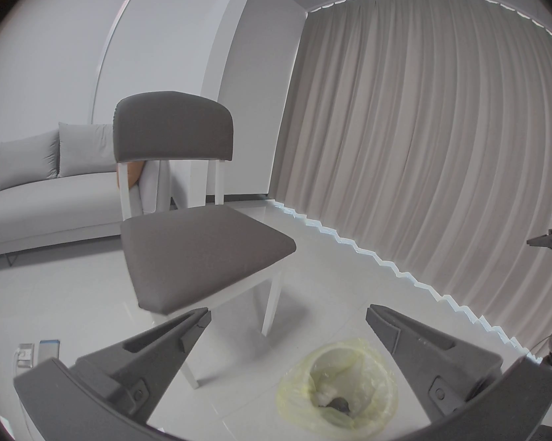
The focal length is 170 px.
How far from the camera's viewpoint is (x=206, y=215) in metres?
0.50

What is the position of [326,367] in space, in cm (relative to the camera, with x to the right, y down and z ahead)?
(13.1, 39.4, 35.6)

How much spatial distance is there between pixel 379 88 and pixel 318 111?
0.67 metres

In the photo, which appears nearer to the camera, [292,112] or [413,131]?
[413,131]

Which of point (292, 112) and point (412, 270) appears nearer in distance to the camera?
point (412, 270)

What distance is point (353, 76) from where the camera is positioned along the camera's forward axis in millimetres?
1309

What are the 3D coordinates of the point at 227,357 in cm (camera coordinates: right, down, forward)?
(-17.6, 48.1, 49.3)

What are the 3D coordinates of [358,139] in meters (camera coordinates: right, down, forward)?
(0.757, -0.760, 1.412)

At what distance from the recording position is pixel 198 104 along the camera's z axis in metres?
0.45

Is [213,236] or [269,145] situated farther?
[269,145]

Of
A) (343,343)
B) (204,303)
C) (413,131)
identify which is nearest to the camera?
(204,303)

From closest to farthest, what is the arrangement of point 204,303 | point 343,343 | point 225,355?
point 204,303 → point 343,343 → point 225,355

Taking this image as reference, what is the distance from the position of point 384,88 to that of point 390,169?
2.406 ft

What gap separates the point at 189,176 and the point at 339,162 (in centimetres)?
130.1

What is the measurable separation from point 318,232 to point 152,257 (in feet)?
5.21

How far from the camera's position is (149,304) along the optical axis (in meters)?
0.21

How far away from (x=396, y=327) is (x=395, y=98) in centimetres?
178.5

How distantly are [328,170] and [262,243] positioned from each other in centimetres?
150.2

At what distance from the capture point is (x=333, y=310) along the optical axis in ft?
2.55

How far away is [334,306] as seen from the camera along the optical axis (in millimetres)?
803

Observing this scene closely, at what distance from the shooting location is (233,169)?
1931 millimetres

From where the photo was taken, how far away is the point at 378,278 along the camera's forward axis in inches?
42.94

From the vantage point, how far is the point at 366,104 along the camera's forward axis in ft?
4.22
